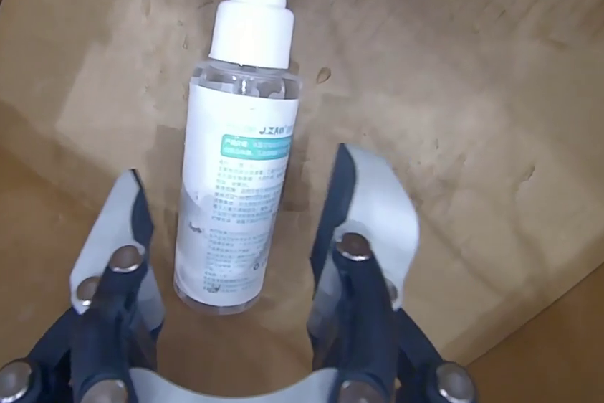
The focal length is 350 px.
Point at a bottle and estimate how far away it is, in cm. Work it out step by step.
Pixel: (242, 107)
Edges: (189, 106), (293, 123)
Size in the image = √((293 - 189)² + (123 - 106)²) = 105 px
Actual size ≈ 3.8 cm
Distance from the camera = focal length · actual size / size in the image = 350 · 3.8 / 105 = 12.7 cm
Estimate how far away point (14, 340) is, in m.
0.117
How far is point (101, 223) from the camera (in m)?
0.098
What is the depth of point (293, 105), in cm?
12.4
